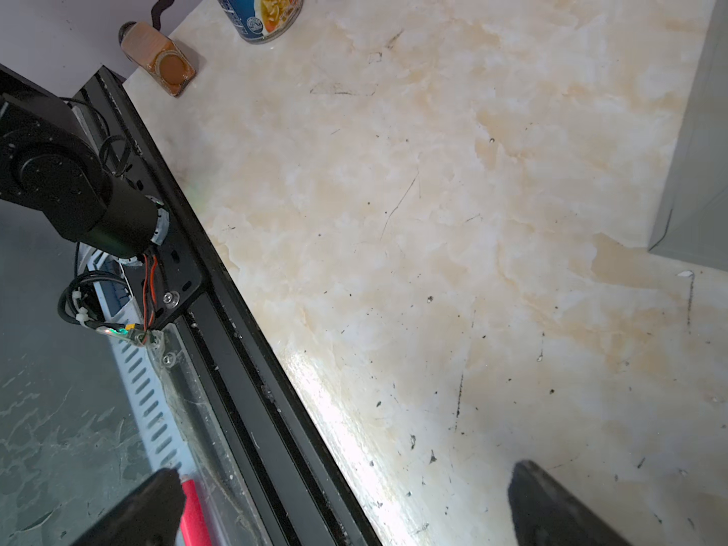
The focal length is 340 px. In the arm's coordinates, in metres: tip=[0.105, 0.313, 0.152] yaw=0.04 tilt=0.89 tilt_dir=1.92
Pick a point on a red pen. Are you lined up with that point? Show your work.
Red pen: pixel (201, 541)
Going straight down, the gripper lands at: (417, 448)
Error right in the image ≈ -0.151 m
Error up in the image ≈ -0.055 m
Image right, in the arm's axes = (cos(yaw), sin(yaw)) = (cos(0.04), sin(0.04)) = (0.999, 0.040)
Image up, in the arm's axes = (-sin(yaw), cos(yaw)) = (-0.040, 0.999)
Move = error right * image right + error up * image up = -0.151 * (0.999, 0.040) + (-0.055) * (-0.040, 0.999) = (-0.149, -0.061) m
New position = tip + move = (0.105, 0.313) + (-0.149, -0.061) = (-0.044, 0.252) m
Length of the move = sqrt((-0.149)^2 + (-0.061)^2) = 0.161 m
Lined up (within 0.02 m)? 0.161 >= 0.02, so no
